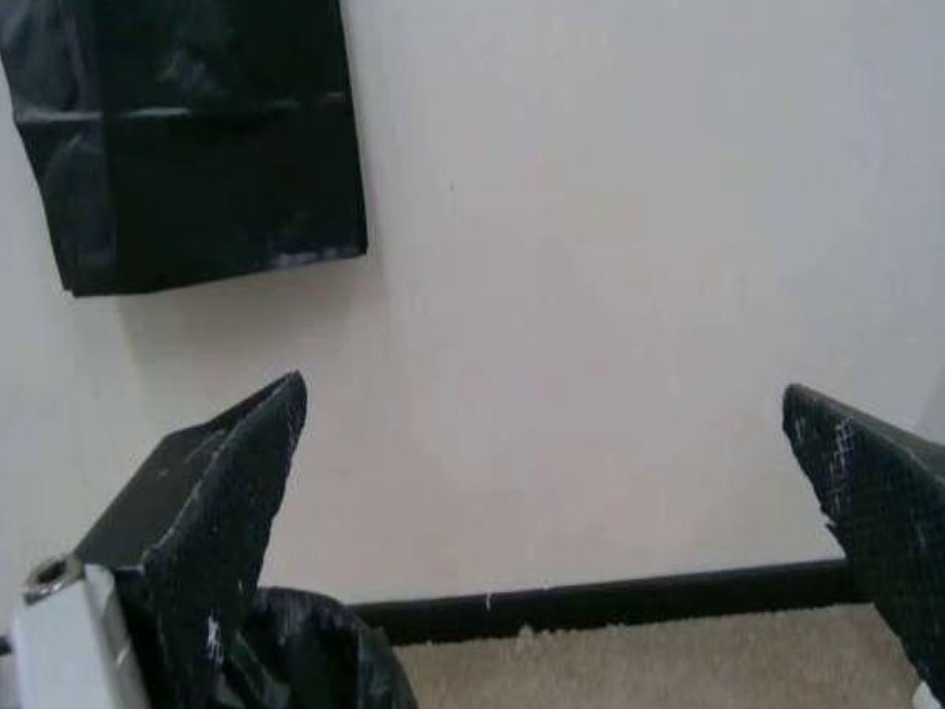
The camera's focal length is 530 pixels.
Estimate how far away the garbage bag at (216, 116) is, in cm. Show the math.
Physical size ≈ 29.9 cm
Edges: (24, 141), (350, 100)
Size in the image = √((350 − 24)² + (141 − 100)²) = 329 px
Distance = focal length × physical size / size in the image = 530 × 29.9 / 329 = 48.2 cm
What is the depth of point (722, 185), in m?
0.542
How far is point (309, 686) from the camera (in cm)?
38.9
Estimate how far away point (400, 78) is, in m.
0.516
